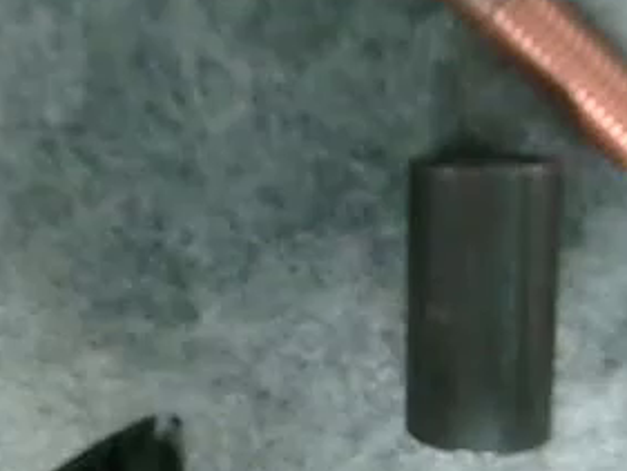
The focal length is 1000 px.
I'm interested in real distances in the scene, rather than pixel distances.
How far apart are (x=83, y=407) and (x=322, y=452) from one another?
0.03m

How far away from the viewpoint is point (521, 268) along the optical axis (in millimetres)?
116

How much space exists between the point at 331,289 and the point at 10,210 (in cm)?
4.3

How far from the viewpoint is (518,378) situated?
0.12 metres

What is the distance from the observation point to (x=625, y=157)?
0.12 m

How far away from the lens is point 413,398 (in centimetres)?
11.9

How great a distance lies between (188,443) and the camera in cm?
13.3

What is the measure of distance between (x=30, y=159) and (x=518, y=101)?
6.2 cm

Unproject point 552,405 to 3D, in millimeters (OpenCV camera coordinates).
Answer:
(31, 22, 131)

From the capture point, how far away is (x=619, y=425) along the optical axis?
0.13m

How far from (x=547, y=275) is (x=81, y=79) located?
0.06 metres

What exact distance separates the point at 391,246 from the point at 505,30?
30mm

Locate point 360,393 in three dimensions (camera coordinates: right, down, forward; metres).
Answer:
(0.006, 0.021, 0.131)

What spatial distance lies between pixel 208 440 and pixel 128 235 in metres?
0.03

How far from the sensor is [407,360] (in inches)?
4.71

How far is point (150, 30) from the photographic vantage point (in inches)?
4.88

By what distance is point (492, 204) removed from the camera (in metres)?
0.11

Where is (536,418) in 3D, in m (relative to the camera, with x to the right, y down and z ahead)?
(0.026, 0.021, 0.119)
